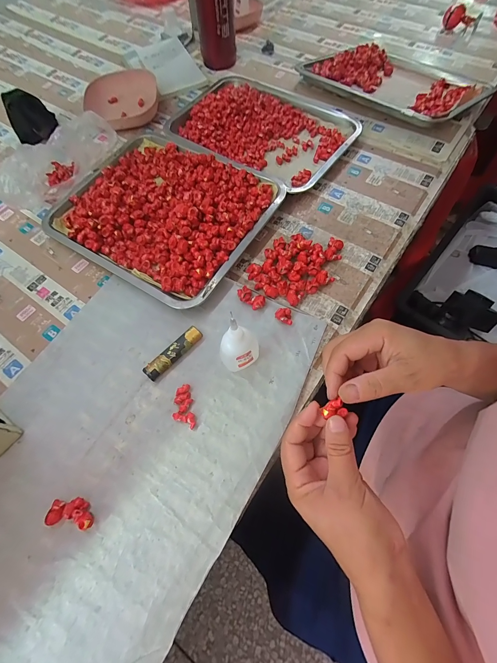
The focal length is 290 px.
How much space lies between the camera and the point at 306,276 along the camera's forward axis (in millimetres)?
389

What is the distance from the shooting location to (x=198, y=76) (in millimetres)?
598

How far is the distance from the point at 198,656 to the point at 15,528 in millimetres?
806

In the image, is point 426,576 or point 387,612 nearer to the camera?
point 387,612

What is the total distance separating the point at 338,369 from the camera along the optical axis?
0.256m

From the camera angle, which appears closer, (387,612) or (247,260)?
(387,612)

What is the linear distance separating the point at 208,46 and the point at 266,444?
77.2 cm

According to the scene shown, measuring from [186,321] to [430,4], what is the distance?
108.9 centimetres

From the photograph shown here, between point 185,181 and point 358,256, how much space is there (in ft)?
0.951

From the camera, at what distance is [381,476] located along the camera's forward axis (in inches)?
14.15

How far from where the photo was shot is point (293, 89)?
0.575m

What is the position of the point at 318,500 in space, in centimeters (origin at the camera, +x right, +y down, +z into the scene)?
(5.7, 13.5, 23.1)

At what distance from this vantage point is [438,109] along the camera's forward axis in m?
0.471

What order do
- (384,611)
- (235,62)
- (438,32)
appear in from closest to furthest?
(384,611)
(235,62)
(438,32)

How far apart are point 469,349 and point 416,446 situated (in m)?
0.154

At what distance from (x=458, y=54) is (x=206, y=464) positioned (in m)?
0.971

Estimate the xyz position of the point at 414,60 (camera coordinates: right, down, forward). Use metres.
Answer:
(0.369, -0.602, 0.639)

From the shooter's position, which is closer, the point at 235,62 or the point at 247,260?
the point at 247,260

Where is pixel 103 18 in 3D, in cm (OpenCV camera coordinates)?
(-36.9, -79.9, 73.3)

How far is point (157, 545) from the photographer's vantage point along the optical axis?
10.58 inches

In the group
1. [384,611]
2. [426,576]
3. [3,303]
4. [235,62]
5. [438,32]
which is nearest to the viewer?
[384,611]

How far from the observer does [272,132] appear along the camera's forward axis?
1.675ft

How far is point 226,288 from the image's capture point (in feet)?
1.312
